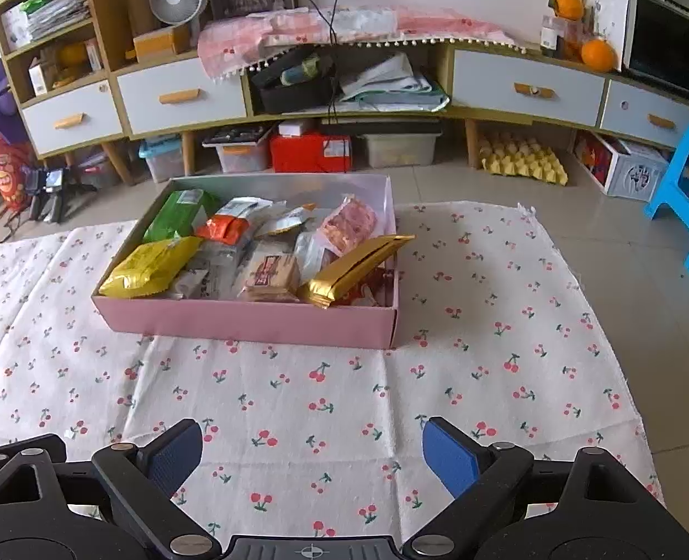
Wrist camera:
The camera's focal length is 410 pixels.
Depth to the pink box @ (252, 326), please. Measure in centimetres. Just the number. 30.8
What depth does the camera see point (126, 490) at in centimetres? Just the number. 6.3
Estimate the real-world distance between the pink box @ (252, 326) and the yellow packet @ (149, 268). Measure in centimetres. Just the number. 9.1
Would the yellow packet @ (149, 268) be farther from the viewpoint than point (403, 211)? no
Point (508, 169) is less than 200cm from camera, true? yes
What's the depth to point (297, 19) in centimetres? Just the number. 92.9
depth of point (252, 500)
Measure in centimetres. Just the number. 22.6
